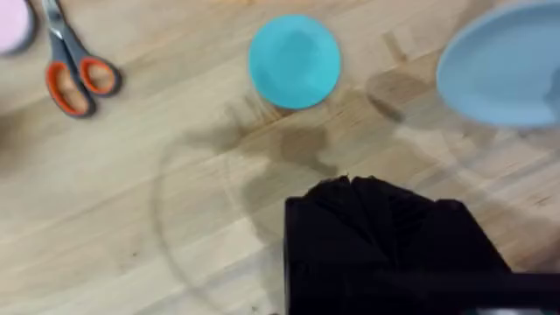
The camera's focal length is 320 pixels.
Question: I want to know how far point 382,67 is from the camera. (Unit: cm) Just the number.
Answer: 41.2

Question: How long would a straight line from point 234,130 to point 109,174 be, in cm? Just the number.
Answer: 16.0

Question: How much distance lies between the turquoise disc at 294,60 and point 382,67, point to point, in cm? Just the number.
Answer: 11.6

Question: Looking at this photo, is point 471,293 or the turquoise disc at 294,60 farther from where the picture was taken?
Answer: turquoise disc at 294,60

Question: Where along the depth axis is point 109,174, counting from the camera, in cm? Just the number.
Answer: 38.7

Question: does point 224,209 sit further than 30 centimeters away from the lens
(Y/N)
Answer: Y

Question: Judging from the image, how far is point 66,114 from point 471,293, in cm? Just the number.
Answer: 42.0

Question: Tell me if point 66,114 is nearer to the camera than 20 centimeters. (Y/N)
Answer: N

